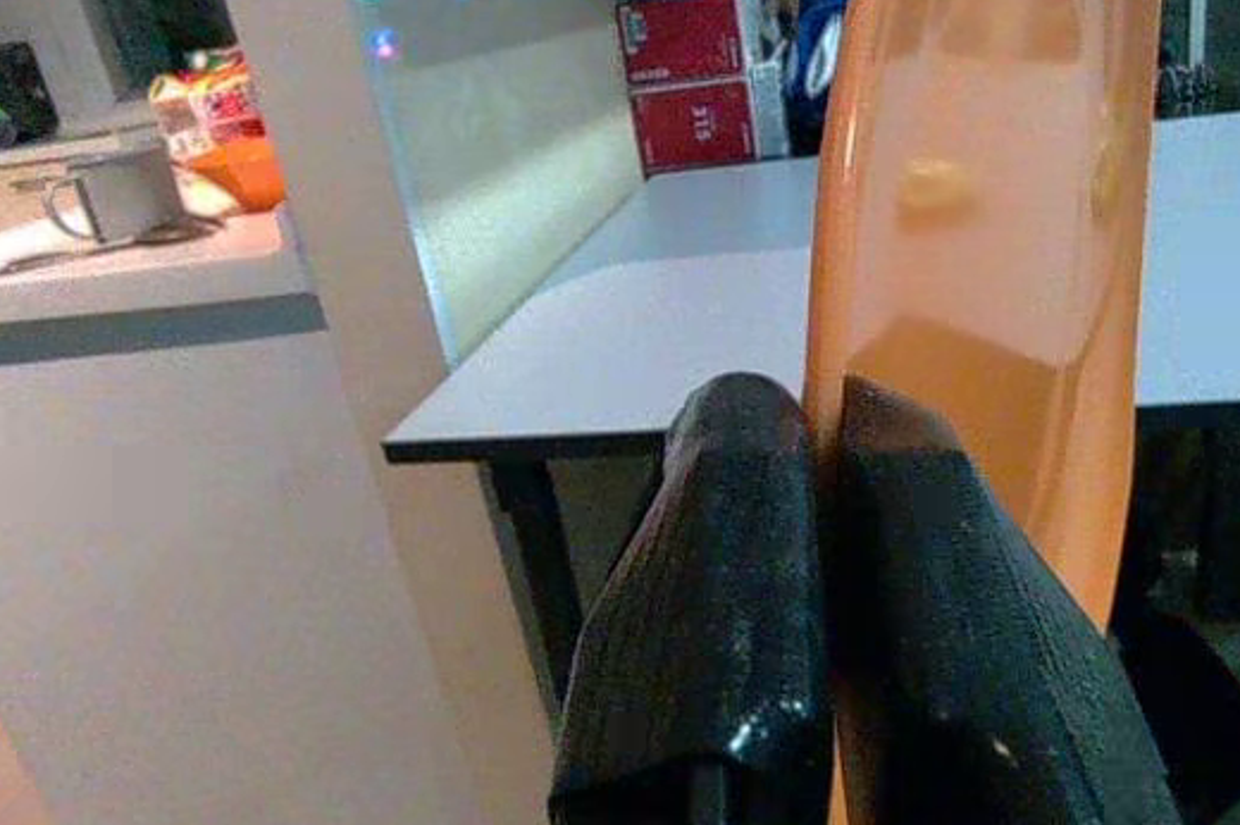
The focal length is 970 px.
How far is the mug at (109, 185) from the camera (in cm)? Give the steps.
True size: about 7.4 cm
Edge pixels: (103, 155), (121, 241)
Size in pixels = sqrt((121 - 103)^2 + (241 - 155)^2) = 88 px
Distance from the camera = focal length * true size / size in pixels = 970 * 7.4 / 88 = 81.6 cm
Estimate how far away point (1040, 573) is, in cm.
6.7
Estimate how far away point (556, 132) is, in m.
0.930
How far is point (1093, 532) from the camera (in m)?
0.214
